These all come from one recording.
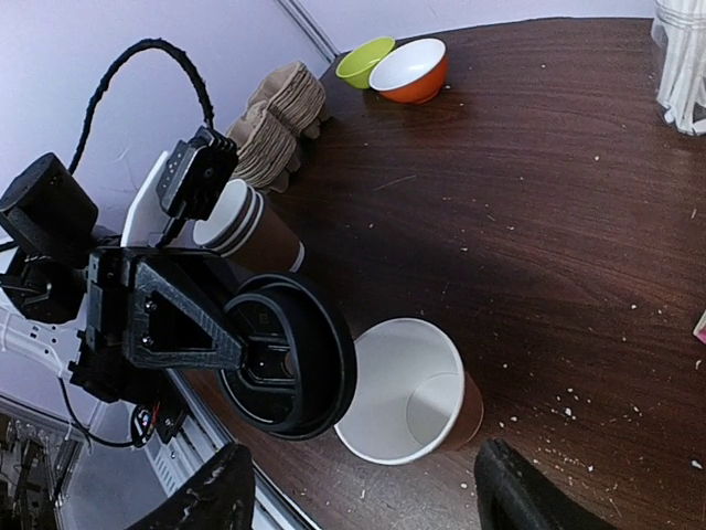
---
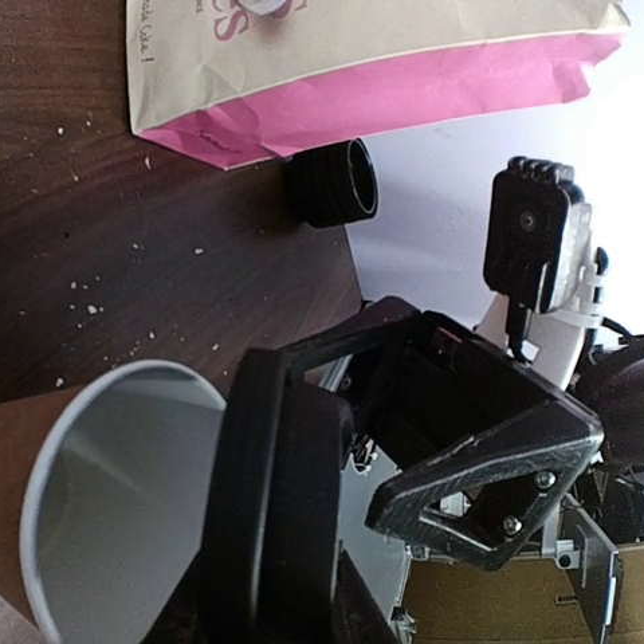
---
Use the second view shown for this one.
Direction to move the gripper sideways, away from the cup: right.
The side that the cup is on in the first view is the left.
